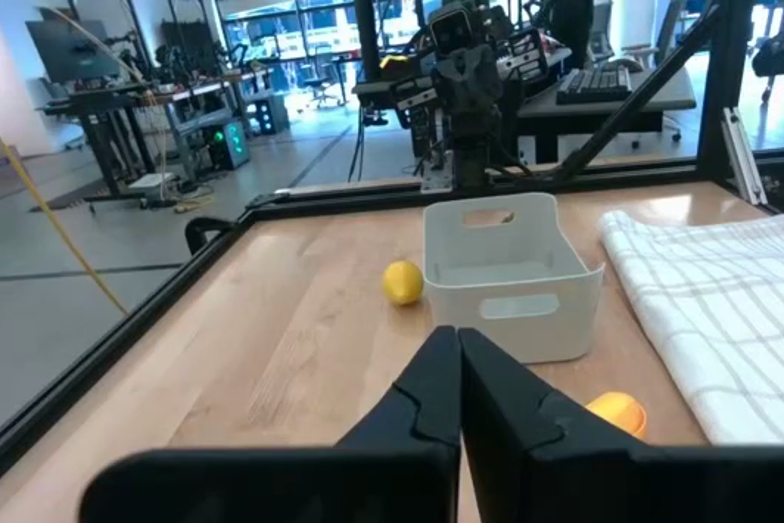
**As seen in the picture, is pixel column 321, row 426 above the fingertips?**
no

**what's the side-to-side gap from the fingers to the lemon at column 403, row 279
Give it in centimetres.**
left: 3 centimetres

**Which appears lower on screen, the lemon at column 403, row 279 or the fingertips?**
the fingertips

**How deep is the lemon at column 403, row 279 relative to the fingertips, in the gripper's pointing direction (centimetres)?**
35 centimetres

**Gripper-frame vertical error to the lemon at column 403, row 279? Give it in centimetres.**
down: 12 centimetres

